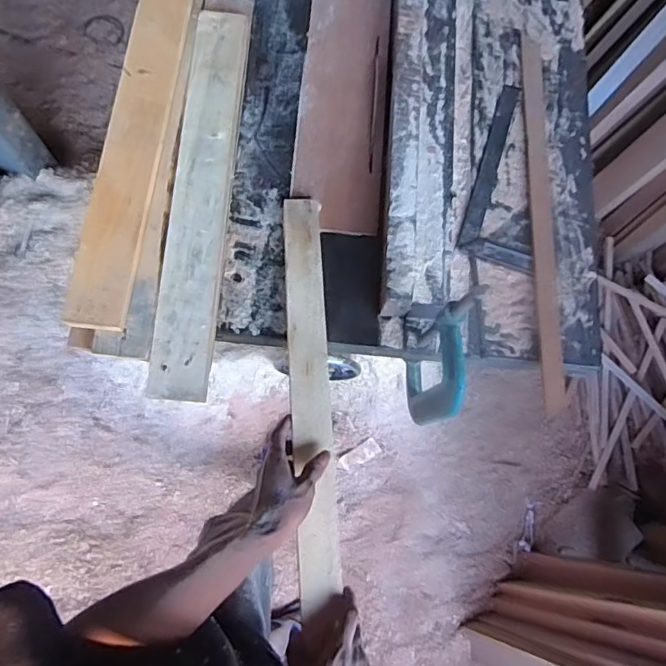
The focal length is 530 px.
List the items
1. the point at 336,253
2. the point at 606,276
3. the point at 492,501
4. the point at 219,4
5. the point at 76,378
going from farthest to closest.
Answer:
1. the point at 606,276
2. the point at 492,501
3. the point at 76,378
4. the point at 219,4
5. the point at 336,253

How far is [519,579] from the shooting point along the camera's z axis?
1310mm

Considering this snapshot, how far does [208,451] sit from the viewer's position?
1287 millimetres

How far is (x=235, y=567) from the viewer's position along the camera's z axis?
0.503 m

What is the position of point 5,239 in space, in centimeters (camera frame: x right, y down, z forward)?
(-82.7, -23.4, 130.5)

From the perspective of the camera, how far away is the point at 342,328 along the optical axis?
0.724 meters

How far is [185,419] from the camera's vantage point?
1241 mm

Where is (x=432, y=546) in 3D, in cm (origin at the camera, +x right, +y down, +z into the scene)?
(25.5, 55.1, 134.3)

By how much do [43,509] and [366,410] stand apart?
83.2cm

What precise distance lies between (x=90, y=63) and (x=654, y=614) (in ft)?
6.695

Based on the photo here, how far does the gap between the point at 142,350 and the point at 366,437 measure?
2.602 feet

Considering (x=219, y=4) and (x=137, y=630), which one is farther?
(x=219, y=4)

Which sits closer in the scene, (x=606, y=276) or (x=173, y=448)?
(x=173, y=448)

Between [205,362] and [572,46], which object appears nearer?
[205,362]

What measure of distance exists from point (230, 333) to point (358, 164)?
0.325 m

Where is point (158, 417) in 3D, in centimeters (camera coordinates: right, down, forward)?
(-41.9, 20.2, 123.6)

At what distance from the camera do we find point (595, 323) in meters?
0.771

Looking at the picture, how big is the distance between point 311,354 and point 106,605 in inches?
14.08

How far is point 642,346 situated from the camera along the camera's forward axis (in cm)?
151.5

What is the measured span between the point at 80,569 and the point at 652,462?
4.924 feet

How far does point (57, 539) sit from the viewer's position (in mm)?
1245

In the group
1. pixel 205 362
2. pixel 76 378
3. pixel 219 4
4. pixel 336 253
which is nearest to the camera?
pixel 205 362

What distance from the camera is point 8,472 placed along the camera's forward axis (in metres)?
1.229
